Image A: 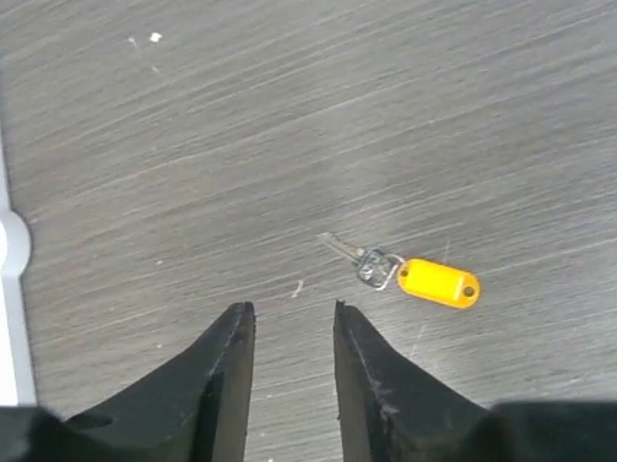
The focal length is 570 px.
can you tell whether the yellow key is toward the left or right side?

right

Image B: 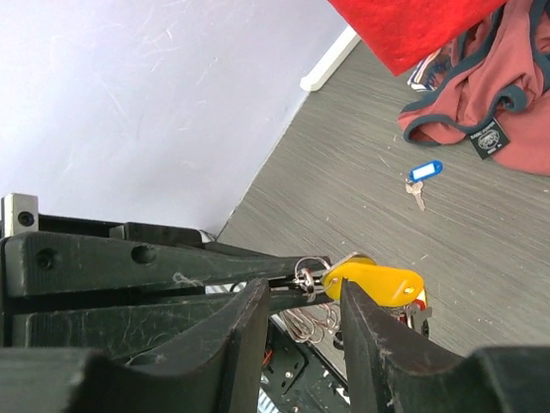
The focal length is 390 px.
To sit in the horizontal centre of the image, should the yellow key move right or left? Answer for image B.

left

